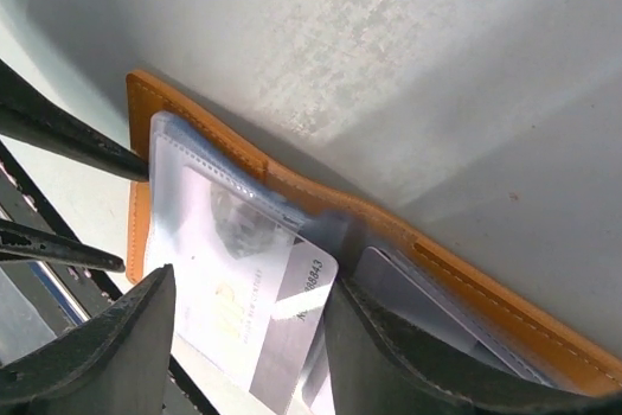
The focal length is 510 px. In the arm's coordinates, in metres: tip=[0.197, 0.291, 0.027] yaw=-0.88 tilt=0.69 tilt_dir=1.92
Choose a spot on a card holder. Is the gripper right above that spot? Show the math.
Card holder: at (598, 374)
Spot straight below the gripper: (259, 266)
Offset right in the image: about 0.086 m
Offset up in the image: about 0.012 m, after correcting for the viewing angle (in raw pixels, the point is below the landing spot)
Image right, in the arm's axes = (cos(yaw), sin(yaw)) = (cos(-0.88), sin(-0.88)) = (0.637, -0.771)
Image up, in the arm's axes = (-sin(yaw), cos(yaw)) = (0.771, 0.637)
Move = offset right * image right + offset up * image up = 0.086 * (0.637, -0.771) + 0.012 * (0.771, 0.637) = (0.064, -0.059) m
Target = tip + move = (0.197, 0.291) + (0.064, -0.059) = (0.261, 0.232) m
Distance to move = sqrt(0.064^2 + (-0.059)^2) = 0.087 m
Lined up (within 0.02 m)? 0.087 >= 0.02, so no
